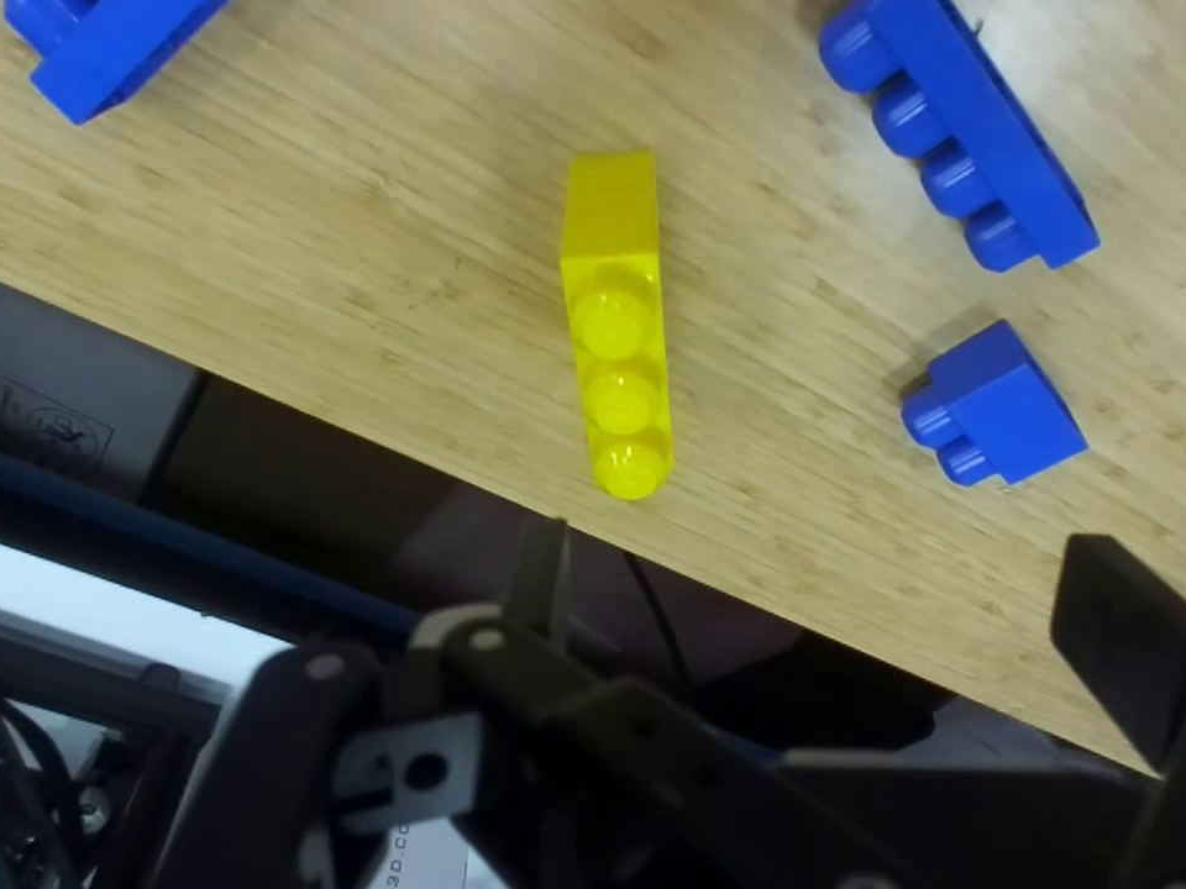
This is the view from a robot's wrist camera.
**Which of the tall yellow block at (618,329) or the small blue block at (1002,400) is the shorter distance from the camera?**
tall yellow block

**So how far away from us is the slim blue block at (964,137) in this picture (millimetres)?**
297

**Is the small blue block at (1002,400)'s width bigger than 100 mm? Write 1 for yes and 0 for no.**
0

